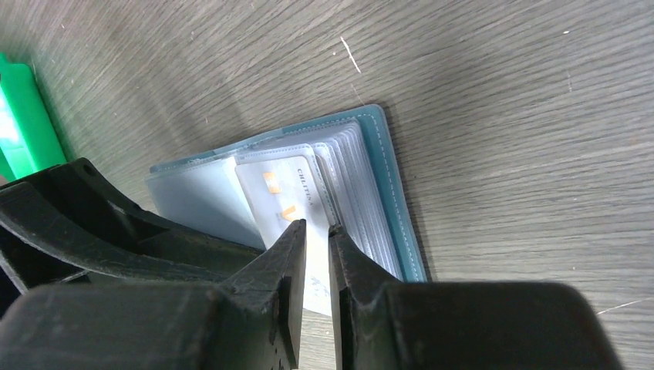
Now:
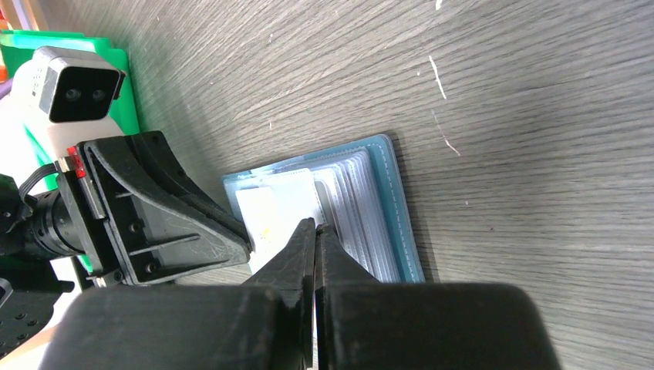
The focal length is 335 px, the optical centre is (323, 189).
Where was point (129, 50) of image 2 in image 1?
[33, 63]
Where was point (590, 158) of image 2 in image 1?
[475, 105]
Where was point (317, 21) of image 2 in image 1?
[235, 15]
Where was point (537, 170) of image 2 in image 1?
[441, 121]
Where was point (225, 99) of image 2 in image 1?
[155, 102]
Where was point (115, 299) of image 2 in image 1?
on the gripper
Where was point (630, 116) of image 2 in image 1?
[496, 68]
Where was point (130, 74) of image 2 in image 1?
[39, 89]
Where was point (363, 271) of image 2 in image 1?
on the gripper
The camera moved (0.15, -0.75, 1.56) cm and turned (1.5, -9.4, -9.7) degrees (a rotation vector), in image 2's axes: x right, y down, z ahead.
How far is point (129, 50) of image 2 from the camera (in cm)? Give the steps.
In image 1: (33, 63)
Lens distortion: small
Without the rotation = (33, 63) rotated by (-1.5, 9.4, 9.7) degrees = (140, 49)
Shift in x = 140 - 129 = 11 px
Pixels from centre = 140 - 323 = -183 px
Depth = (focal length · move right - pixels from centre · move ahead) / shift = (335 · 0.15 - (-183) · 1.56) / 11 = (50.25 - (-285.48)) / 11 = 335.73 / 11 = 30.5 cm
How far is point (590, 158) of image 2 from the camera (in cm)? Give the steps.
In image 1: (475, 105)
Lens distortion: small
Without the rotation = (475, 105) rotated by (-1.5, 9.4, 9.7) degrees = (559, 141)
Shift in x = 559 - 590 = -31 px
Pixels from centre = 559 - 323 = 236 px
Depth = (focal length · move right - pixels from centre · move ahead) / shift = (335 · 0.15 - 236 · 1.56) / (-31) = (50.25 - 368.16) / (-31) = -317.91 / (-31) = 10.3 cm
